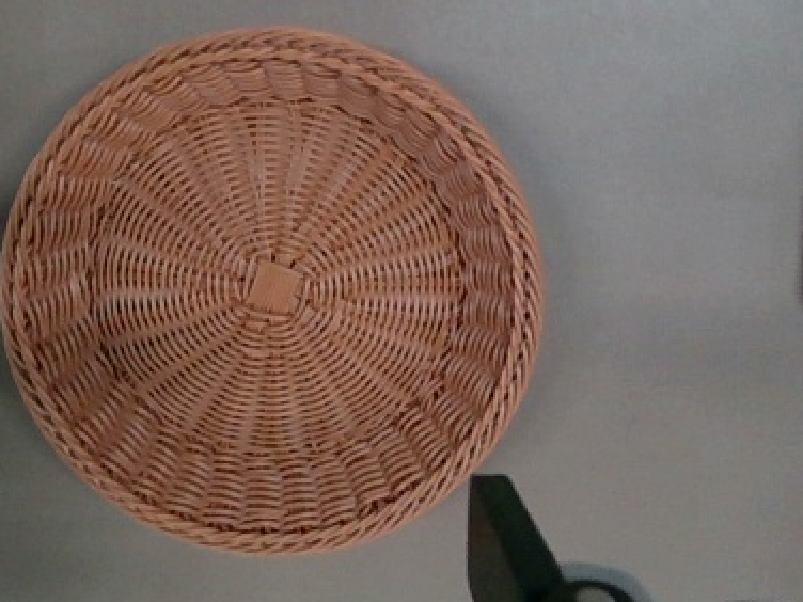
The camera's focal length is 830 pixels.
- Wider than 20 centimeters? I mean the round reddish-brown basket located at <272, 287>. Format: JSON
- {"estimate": true}
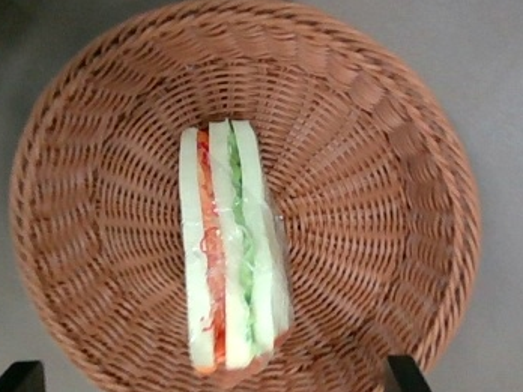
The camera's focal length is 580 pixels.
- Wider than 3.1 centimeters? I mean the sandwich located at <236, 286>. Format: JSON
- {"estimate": true}
